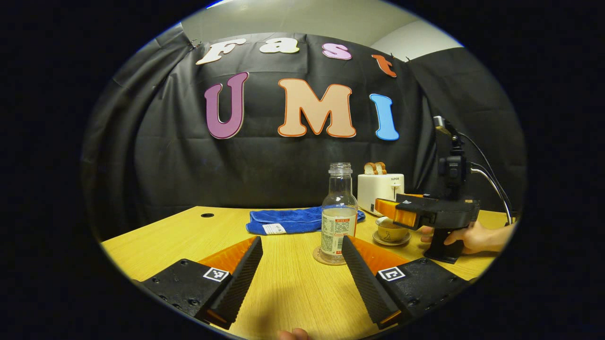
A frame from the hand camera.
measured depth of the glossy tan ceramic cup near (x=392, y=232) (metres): 0.241
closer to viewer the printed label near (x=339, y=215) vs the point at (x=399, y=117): printed label near (x=339, y=215)
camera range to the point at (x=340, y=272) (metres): 0.191
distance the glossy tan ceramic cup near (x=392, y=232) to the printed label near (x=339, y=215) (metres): 0.144
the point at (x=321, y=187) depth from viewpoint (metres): 0.619
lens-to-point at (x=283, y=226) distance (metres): 0.374
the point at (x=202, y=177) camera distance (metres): 0.539
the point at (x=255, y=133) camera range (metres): 0.549
